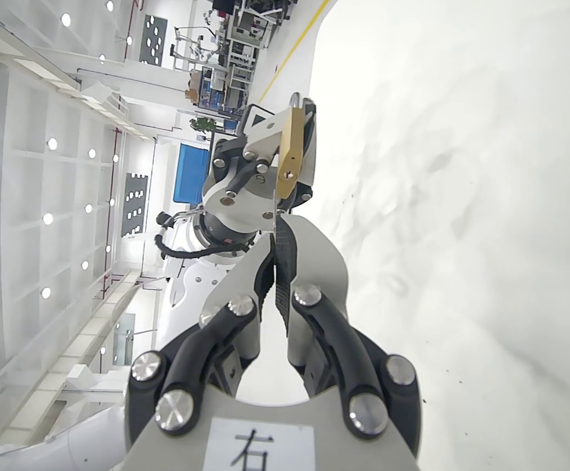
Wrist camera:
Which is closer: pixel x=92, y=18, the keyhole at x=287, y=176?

keyhole at x=287, y=176

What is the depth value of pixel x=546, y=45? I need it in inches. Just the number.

5.8

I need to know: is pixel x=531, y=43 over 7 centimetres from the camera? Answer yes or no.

yes

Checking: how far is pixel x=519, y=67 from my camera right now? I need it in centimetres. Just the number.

16.2

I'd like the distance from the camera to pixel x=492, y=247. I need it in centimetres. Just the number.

17.2

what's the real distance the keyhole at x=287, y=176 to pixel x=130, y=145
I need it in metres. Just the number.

7.056

